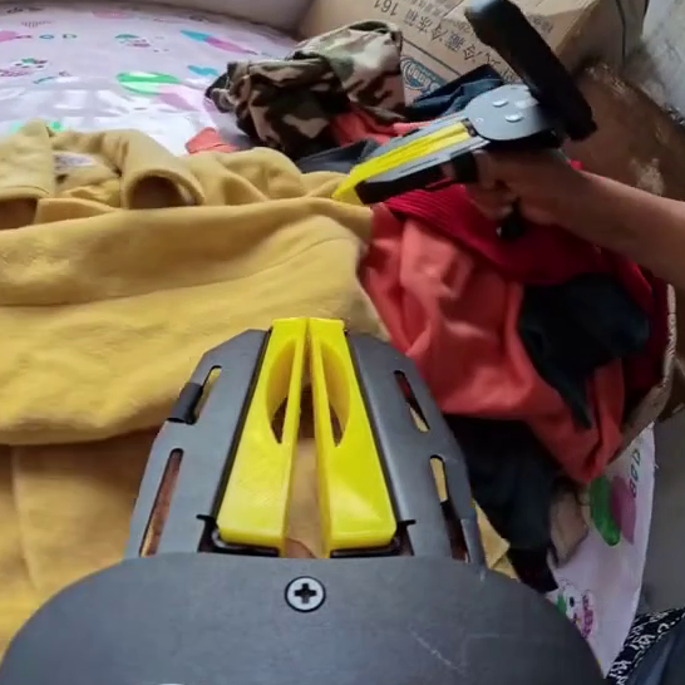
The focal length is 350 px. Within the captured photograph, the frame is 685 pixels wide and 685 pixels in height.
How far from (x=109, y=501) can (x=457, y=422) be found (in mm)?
286

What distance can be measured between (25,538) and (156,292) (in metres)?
0.176

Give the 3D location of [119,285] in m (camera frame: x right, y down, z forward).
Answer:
(-0.152, -0.038, 0.208)

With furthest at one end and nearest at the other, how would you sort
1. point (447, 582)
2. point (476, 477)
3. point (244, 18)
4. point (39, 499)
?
point (244, 18) → point (476, 477) → point (39, 499) → point (447, 582)

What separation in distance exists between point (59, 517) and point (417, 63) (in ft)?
4.462

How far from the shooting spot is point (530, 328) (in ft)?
1.035

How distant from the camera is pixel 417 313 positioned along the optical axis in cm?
30.2

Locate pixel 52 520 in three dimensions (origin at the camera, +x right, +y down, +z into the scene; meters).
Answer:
(-0.147, 0.096, 0.129)

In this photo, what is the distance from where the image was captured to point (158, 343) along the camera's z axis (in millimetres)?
197

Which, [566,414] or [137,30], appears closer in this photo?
[566,414]

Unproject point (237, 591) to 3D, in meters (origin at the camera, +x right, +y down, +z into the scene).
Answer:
(-0.015, 0.040, 0.047)

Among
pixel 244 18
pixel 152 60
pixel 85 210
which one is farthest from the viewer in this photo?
pixel 244 18

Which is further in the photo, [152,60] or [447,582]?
[152,60]

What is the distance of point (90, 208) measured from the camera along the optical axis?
22.2 centimetres

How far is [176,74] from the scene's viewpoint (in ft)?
1.777

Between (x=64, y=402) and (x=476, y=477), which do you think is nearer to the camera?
(x=64, y=402)

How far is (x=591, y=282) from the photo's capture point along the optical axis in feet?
1.082

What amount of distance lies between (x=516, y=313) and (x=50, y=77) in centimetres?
79.6

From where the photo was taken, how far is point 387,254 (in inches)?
13.21

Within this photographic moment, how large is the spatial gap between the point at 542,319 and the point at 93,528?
1.297 ft

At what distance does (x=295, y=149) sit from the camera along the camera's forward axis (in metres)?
0.455

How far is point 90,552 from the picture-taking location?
0.443 ft

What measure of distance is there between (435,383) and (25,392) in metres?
0.300
